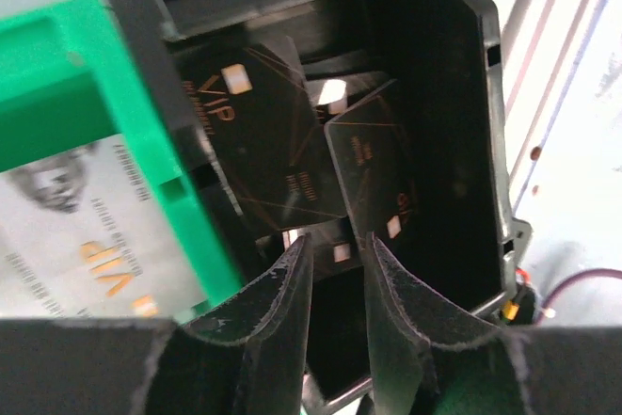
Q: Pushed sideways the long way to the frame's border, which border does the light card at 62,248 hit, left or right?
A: right
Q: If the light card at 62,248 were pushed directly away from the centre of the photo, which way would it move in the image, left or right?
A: left
